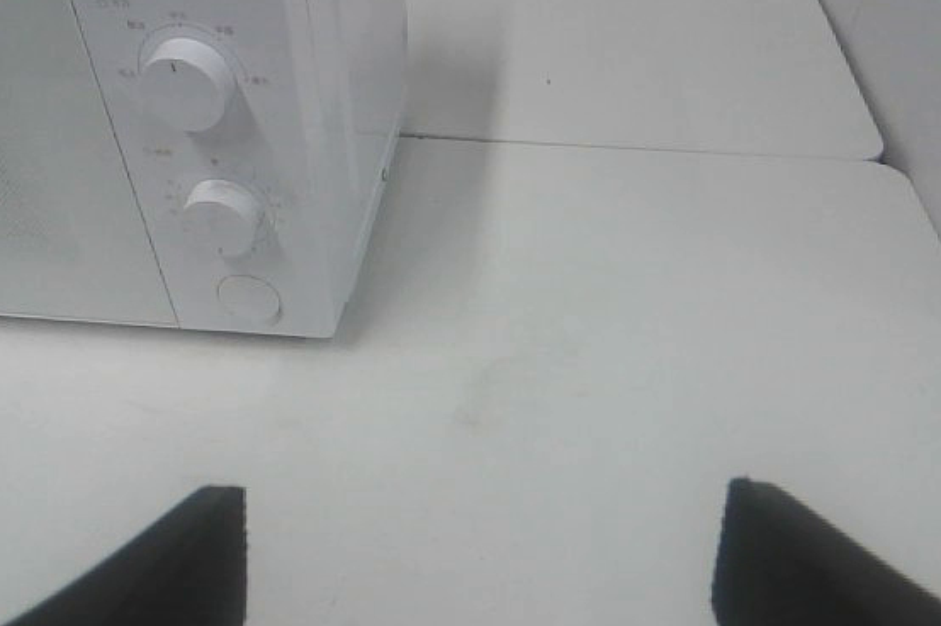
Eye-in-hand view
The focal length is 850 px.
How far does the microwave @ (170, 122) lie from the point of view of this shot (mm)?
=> 374 millimetres
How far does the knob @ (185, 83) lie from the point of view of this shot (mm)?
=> 360 millimetres
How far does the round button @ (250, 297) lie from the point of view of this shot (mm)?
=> 467 millimetres
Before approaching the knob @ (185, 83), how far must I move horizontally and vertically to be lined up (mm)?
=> Left 120 millimetres, up 39 millimetres
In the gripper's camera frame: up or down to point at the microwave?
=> Up
